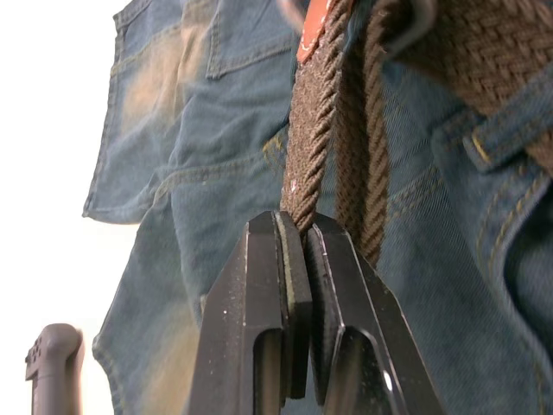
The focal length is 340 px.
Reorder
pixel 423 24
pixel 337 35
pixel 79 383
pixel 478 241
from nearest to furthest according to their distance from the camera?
pixel 337 35, pixel 423 24, pixel 478 241, pixel 79 383

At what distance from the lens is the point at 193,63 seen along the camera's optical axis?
0.324 metres

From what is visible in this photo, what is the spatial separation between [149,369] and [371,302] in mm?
303

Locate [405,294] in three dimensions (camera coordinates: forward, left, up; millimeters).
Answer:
(152, -59, -39)

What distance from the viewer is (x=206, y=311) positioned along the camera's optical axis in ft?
0.210

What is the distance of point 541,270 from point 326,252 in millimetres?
95

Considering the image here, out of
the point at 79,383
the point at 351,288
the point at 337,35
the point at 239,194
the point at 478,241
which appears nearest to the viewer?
the point at 351,288

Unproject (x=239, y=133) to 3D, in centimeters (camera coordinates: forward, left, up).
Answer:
(24.3, 2.4, 5.2)

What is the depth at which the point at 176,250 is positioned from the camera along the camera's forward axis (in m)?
0.281

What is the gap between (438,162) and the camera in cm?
14.6

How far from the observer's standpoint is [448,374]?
137mm

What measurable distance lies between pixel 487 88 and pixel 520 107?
1.4 centimetres

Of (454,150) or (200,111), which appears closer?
(454,150)

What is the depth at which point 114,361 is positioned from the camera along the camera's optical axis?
1.080 feet

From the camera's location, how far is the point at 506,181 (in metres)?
0.123

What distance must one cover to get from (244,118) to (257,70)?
0.042 meters

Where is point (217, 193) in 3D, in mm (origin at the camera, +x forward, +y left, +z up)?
(244, 40, 10)

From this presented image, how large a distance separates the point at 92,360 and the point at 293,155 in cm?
36.3

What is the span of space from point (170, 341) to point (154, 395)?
0.170 feet

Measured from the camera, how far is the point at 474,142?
12.7cm

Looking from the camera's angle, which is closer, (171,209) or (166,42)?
(171,209)

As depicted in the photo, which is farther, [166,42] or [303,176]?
[166,42]

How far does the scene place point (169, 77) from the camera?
1.158ft
